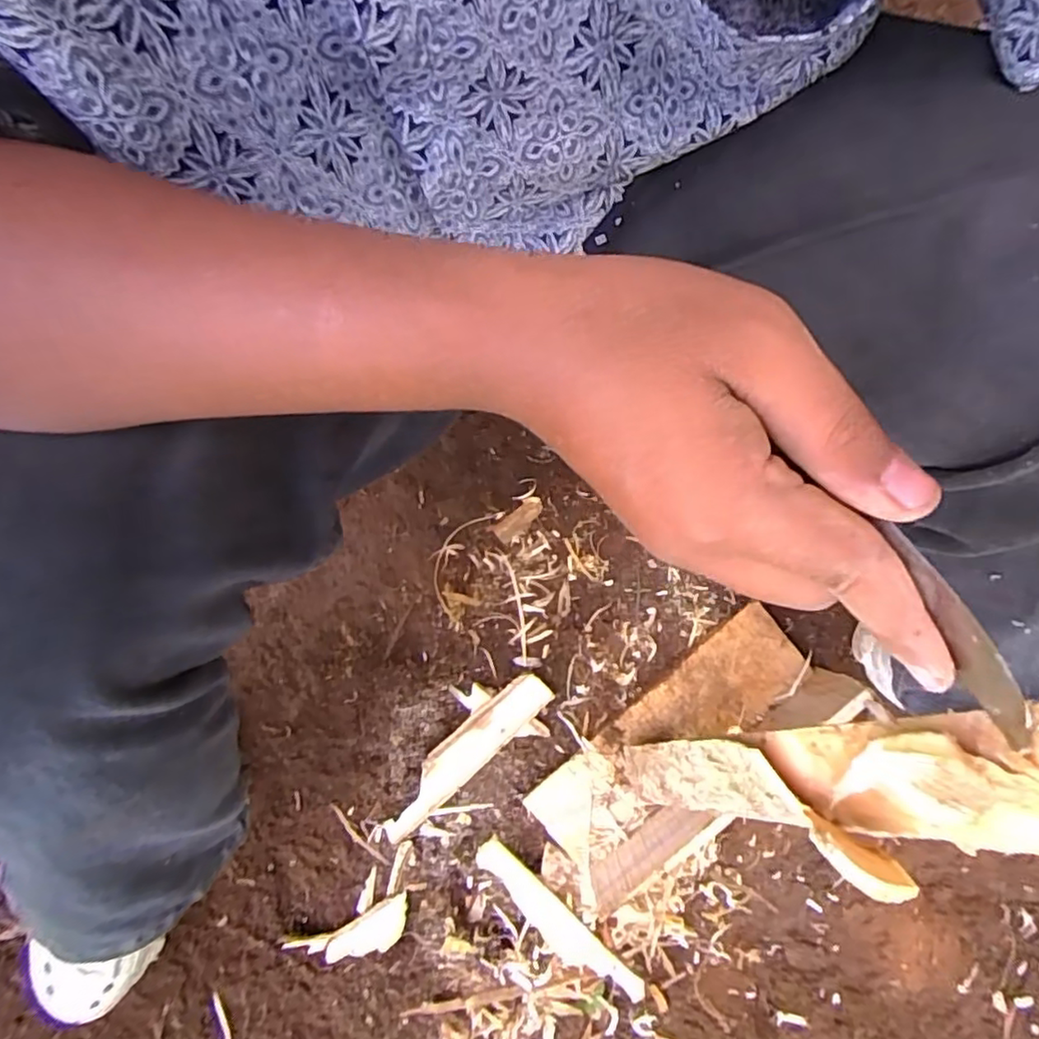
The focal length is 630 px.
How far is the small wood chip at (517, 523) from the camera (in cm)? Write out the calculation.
Edge pixels: (497, 539), (541, 500)
Physical span ≈ 5.4 cm
Span in pixels = √((541 - 497)² + (539 - 500)²) = 59 px
Depth = focal length × physical span / span in pixels = 630 × 5.4 / 59 = 57.7 cm
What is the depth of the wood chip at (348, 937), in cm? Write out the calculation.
Edge pixels: (281, 948), (406, 897)
Physical span ≈ 12.8 cm
Span in pixels = √((406 - 281)² + (948 - 897)²) = 135 px
Depth = focal length × physical span / span in pixels = 630 × 12.8 / 135 = 59.7 cm
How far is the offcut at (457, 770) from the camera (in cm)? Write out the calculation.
Edge pixels: (382, 829), (542, 681)
Physical span ≈ 19.8 cm
Span in pixels = √((542 - 382)² + (829 - 681)²) = 218 px
Depth = focal length × physical span / span in pixels = 630 × 19.8 / 218 = 57.2 cm
